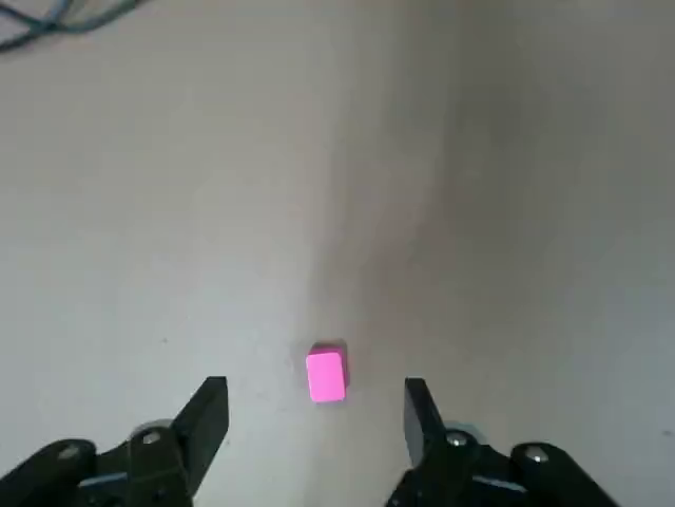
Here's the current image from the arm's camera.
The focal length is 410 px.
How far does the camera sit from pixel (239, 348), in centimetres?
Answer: 28.3 cm.
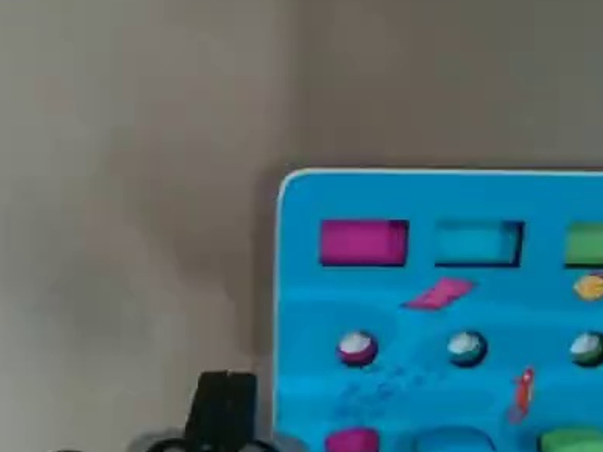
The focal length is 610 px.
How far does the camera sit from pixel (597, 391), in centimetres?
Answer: 19.1 cm.
